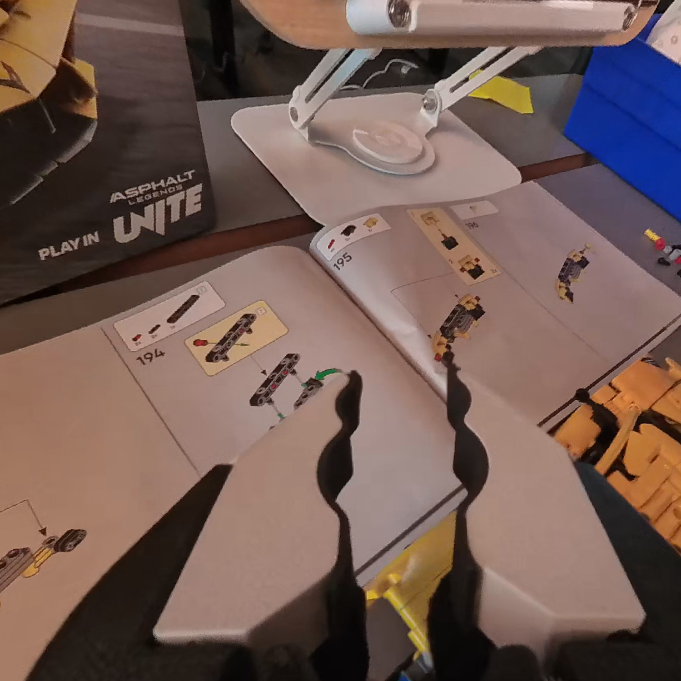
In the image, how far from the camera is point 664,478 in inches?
6.30

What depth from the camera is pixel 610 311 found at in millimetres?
328

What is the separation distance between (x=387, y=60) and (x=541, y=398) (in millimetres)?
2292

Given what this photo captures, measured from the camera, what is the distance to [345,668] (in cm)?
16.0

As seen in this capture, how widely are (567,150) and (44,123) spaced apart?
1.533 ft

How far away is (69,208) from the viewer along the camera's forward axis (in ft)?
0.863

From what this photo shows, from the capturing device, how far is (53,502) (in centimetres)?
19.9

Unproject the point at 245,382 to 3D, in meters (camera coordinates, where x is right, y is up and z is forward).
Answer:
(-0.045, -0.026, 0.241)

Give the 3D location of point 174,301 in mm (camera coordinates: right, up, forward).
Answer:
(-86, 15, 273)

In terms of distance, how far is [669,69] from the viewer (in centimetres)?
40.3

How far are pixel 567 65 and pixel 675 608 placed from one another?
1968 mm

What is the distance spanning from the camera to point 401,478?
0.685 ft

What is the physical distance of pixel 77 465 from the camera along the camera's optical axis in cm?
21.1

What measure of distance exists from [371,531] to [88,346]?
0.172 meters

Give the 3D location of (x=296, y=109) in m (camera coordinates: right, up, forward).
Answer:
(-0.026, 0.170, 0.397)

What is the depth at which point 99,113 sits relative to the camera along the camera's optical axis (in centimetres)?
25.0
